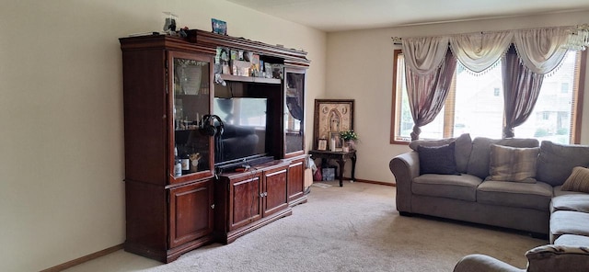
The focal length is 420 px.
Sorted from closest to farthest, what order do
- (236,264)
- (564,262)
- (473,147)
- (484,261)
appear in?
1. (564,262)
2. (484,261)
3. (236,264)
4. (473,147)

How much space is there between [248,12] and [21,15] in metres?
2.58

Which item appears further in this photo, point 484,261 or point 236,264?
point 236,264

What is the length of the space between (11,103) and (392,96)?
15.9ft

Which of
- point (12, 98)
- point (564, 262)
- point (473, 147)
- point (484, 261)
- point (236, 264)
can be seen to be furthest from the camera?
point (473, 147)

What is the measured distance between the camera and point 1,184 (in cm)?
283

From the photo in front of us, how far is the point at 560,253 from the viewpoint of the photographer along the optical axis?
150cm

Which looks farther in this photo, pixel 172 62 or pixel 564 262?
pixel 172 62

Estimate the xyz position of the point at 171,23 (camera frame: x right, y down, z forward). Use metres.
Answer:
(-1.01, -0.93, 3.44)

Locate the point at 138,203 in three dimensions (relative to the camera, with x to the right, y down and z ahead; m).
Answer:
(-1.32, 0.57, 3.51)

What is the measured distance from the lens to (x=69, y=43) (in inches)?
124

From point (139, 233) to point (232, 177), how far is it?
92cm

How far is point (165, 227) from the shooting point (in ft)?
11.0

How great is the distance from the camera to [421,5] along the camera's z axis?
480 cm

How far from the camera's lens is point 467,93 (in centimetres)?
579

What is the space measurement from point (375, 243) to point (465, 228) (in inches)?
45.3

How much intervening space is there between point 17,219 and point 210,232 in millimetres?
1503

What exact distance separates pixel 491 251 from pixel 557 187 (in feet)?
3.89

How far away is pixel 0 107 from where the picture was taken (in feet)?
9.12

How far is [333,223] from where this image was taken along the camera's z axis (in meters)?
4.42

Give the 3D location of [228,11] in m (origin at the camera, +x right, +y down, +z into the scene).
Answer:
(-0.74, -1.40, 4.66)

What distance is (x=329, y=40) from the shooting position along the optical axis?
22.2 feet
